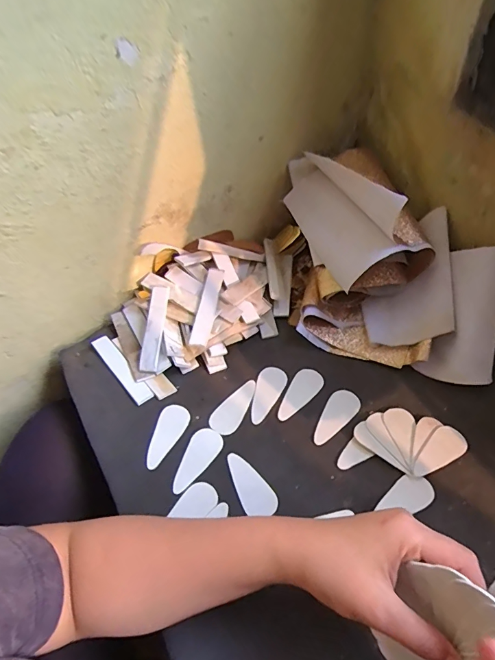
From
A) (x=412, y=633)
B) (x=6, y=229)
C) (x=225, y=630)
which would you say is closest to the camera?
(x=412, y=633)

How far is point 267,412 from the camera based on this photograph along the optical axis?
0.427m

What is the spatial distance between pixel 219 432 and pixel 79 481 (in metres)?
0.194

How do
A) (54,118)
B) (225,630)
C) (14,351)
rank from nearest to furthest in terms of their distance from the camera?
(225,630), (54,118), (14,351)

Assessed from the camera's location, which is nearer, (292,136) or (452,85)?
(452,85)

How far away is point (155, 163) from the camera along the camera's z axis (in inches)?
16.97

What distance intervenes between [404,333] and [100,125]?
0.365m

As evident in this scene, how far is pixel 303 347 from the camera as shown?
476mm

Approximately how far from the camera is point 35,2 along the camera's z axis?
308mm

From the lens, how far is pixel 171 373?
0.461m

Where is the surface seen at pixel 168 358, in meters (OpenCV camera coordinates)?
(-0.088, 0.034, 0.455)

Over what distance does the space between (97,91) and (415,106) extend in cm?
31.7

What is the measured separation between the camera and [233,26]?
0.386 meters

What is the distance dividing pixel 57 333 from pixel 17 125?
0.231 m

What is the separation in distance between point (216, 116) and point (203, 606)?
1.459 ft

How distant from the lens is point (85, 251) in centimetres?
45.4

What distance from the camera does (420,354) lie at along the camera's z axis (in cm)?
42.7

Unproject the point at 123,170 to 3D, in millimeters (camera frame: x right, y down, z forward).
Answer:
(-121, -155, 420)

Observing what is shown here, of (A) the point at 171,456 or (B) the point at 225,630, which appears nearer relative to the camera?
(B) the point at 225,630

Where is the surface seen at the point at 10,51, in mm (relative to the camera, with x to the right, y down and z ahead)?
(-172, -201, 321)

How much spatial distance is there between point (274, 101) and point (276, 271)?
18.5 cm

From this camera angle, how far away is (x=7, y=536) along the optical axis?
28.5cm

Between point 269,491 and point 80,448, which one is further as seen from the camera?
point 80,448
